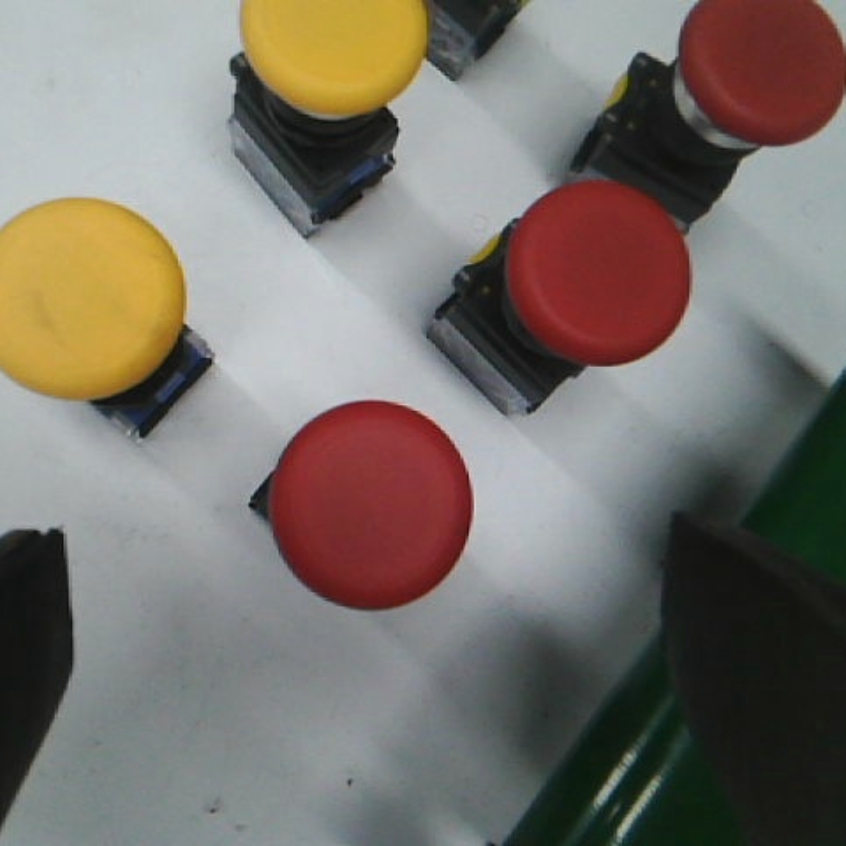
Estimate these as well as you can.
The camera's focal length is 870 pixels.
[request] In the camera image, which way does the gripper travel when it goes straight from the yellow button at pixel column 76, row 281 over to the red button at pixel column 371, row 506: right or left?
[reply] right
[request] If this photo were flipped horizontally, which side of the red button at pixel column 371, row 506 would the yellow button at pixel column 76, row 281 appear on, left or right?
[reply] right
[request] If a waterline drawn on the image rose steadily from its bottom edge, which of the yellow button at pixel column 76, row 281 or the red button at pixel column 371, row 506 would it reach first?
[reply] the red button
